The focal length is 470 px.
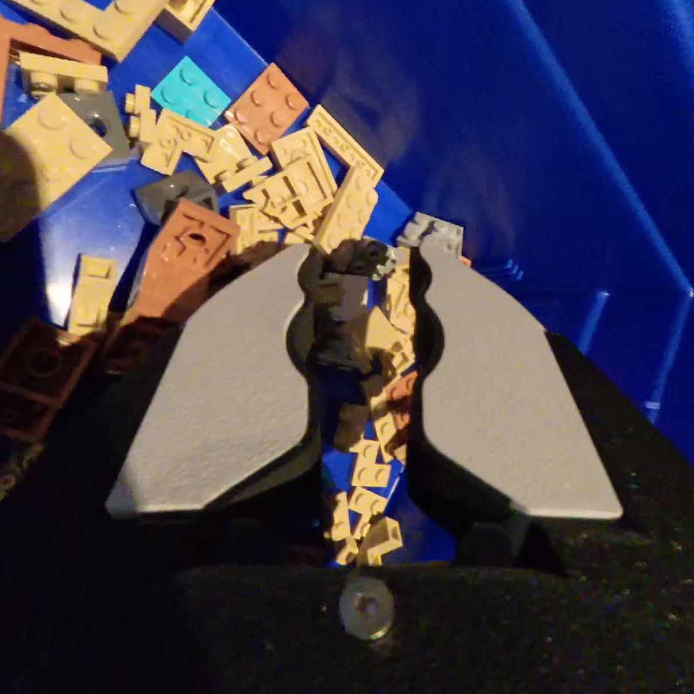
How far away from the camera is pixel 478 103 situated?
116 millimetres

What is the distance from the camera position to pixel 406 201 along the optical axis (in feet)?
0.56

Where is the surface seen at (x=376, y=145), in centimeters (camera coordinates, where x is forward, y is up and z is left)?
(15.0, 6.9, -1.0)

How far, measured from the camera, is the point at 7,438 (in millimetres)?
123

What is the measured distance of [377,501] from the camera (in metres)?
0.18

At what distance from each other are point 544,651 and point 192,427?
0.177 feet

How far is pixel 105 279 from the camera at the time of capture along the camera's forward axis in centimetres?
12.1

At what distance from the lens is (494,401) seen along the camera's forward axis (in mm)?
80

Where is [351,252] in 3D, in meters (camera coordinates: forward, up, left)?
(0.154, 0.033, -0.002)

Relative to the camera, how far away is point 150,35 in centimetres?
11.9

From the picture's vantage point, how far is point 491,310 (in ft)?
0.32

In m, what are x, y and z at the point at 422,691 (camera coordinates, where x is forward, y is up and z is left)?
(0.049, -0.031, -0.007)

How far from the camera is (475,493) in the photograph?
0.227ft
